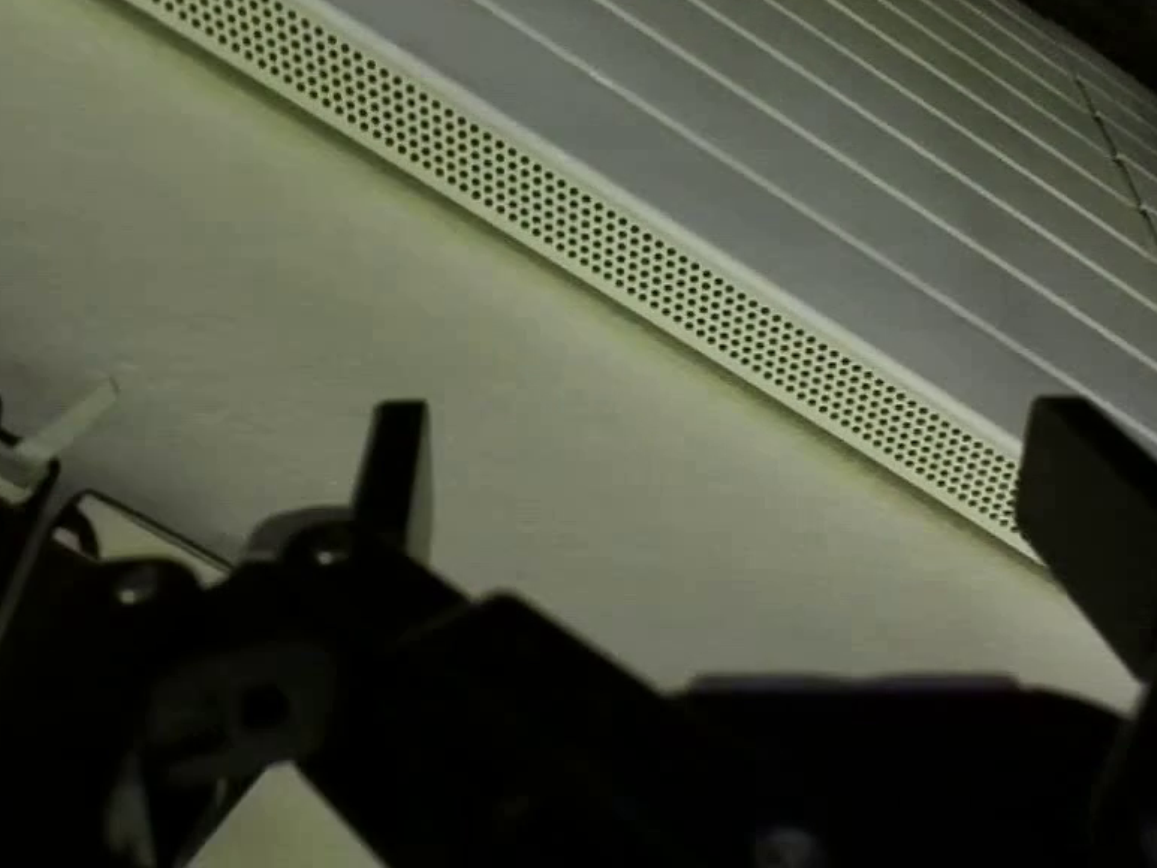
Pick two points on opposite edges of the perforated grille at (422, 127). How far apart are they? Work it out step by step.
Real size ~ 2.7 cm
Opposite edges: (399, 166), (439, 100)
Size in pixels = sqrt((439 - 399)**2 + (166 - 100)**2) = 77 px
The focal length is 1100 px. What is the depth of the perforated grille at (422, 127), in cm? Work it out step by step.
Depth = focal length * real size / size in pixels = 1100 * 2.7 / 77 = 38.6 cm
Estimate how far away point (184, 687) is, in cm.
10.5
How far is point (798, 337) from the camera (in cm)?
39.6
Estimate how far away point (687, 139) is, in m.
0.442
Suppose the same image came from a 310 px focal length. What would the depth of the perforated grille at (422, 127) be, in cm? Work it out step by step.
Depth = focal length * real size / size in pixels = 310 * 2.7 / 77 = 10.9 cm
